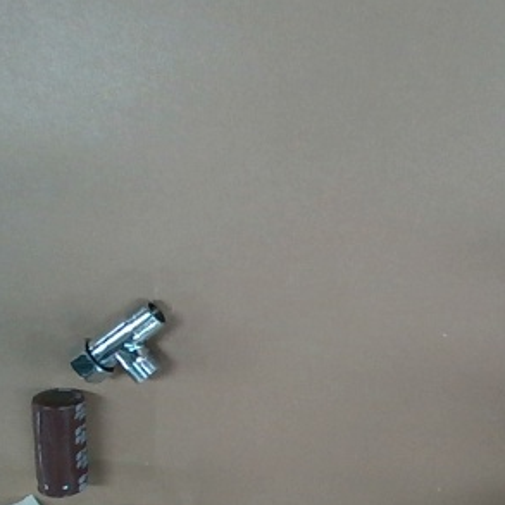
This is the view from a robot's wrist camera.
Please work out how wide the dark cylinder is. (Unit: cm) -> 2.9 cm.
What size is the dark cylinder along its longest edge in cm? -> 6.4 cm.
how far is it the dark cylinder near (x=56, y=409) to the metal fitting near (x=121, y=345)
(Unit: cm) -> 5.6 cm.
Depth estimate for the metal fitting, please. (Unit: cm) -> 38.6 cm.
